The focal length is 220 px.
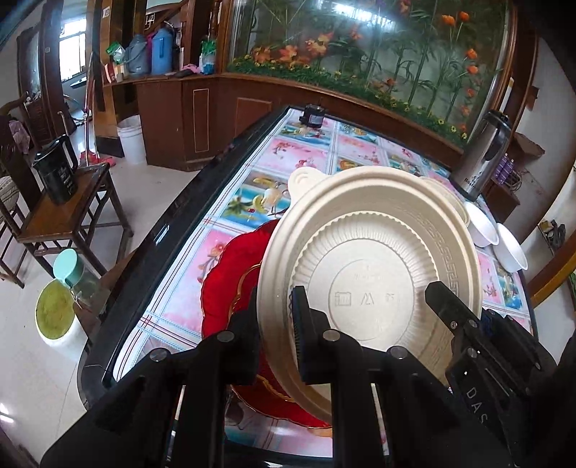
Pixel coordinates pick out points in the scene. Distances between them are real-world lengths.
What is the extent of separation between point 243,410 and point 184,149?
1.602 meters

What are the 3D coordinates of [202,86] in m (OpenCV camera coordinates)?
(-0.468, -0.947, 1.120)

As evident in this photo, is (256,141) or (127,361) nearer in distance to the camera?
(127,361)

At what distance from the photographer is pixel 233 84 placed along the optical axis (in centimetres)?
114.4

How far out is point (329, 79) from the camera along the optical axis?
1.070 meters

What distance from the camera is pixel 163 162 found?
4.966 ft

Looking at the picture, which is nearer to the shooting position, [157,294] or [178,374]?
[178,374]

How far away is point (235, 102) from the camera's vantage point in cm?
123.5

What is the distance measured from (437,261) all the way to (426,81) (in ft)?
4.878

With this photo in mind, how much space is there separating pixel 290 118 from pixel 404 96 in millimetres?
1034

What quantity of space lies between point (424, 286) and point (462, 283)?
0.107ft

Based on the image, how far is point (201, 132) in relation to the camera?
4.525 feet

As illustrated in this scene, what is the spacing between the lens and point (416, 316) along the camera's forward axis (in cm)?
13.5

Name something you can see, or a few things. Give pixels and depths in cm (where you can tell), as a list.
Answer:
- red scalloped plate (230, 284): 18.3 cm
- black jug (58, 173)
- round beige plate (371, 266): 14.5 cm

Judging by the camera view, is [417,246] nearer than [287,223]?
No

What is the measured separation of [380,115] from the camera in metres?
1.076

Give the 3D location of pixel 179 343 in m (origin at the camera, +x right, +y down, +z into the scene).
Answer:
(-0.090, 0.099, 0.174)

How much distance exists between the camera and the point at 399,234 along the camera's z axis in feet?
0.476
